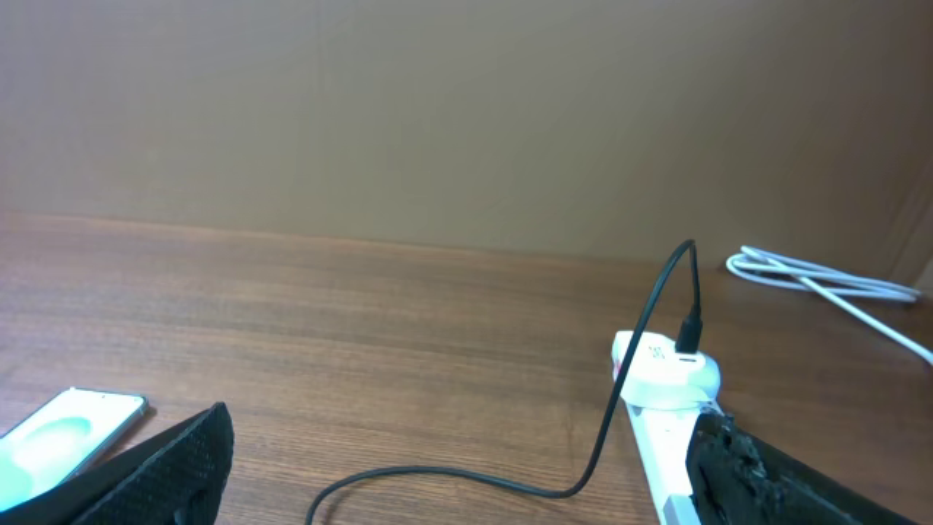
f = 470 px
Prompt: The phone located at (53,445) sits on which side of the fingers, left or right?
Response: Left

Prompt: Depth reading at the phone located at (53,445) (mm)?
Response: 302 mm

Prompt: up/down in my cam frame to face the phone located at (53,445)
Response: Down

